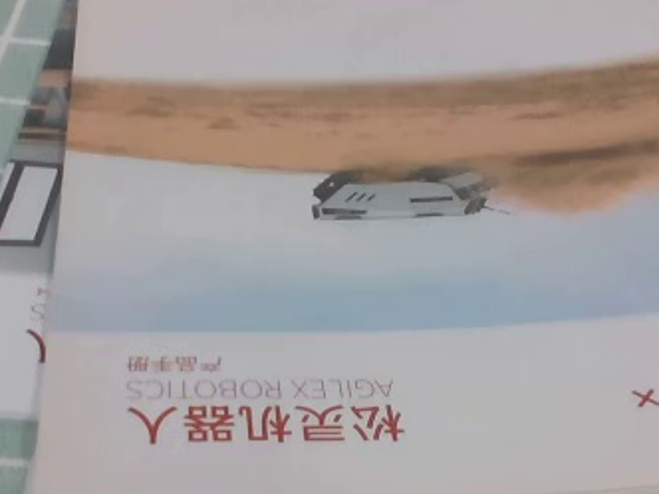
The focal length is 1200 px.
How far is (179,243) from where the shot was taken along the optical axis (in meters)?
0.354

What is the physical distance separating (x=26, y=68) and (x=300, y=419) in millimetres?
205

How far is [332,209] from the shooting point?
0.369 m

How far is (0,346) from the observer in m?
0.318

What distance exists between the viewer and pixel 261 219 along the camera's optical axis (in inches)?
14.37

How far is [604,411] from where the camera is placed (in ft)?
0.986

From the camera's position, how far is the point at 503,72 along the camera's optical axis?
1.418 feet

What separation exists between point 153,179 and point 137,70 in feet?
0.226

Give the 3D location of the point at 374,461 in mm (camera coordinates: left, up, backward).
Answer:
(-11, -51, -287)

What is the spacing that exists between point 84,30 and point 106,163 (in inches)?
3.65

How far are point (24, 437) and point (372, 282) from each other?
10.6cm

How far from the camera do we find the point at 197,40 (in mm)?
452

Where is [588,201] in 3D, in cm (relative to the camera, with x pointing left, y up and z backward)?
(-7.7, 1.3, -37.1)

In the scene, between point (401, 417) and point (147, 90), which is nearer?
point (401, 417)

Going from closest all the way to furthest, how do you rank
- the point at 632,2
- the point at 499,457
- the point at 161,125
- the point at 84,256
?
1. the point at 499,457
2. the point at 84,256
3. the point at 161,125
4. the point at 632,2

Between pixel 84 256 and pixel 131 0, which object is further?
pixel 131 0

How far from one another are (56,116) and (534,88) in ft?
0.534

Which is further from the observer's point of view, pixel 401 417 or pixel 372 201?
pixel 372 201

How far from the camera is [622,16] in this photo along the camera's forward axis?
46.4cm

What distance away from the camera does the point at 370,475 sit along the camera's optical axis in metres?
0.284

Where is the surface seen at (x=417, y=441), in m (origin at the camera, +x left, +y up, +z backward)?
(-0.022, -0.047, -0.292)

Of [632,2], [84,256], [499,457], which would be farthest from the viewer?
[632,2]
